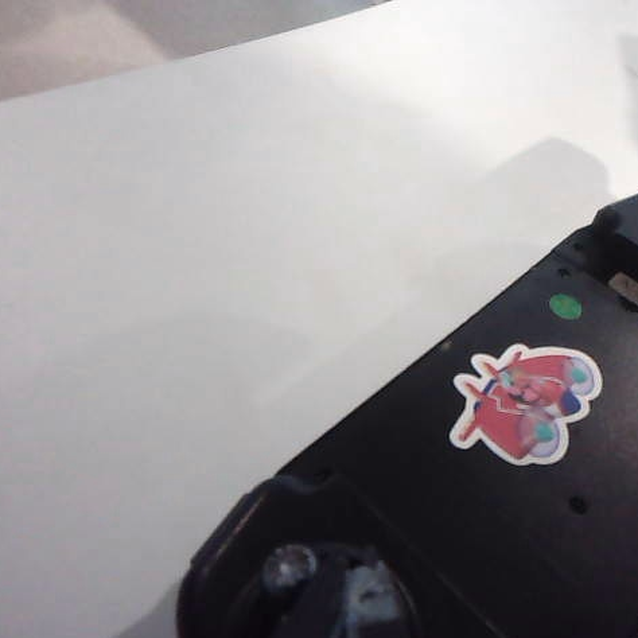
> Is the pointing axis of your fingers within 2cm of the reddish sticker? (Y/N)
N
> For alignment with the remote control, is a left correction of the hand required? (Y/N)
N
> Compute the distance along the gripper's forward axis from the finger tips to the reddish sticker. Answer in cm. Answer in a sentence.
Measured along the approach axis, the fingertips are short of the reddish sticker by 6.8cm.
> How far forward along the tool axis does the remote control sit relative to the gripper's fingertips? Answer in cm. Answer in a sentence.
Along the tool axis, the remote control sits beyond the tool tip by 5.3cm.
